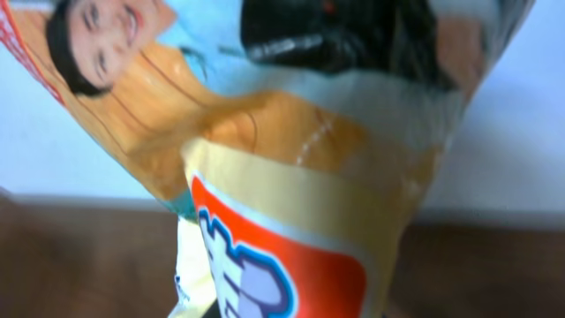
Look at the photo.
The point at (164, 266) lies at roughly 40.4 centimeters from the camera.
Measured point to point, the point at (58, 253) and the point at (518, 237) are 67.4 centimeters apart.
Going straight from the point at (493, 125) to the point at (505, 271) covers 14.6 centimeters.
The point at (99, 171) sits 48.1 centimeters from the camera.
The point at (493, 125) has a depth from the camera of 21.7 centimeters.
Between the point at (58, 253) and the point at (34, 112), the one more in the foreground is the point at (34, 112).
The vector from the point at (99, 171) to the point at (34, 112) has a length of 12.4 centimeters.
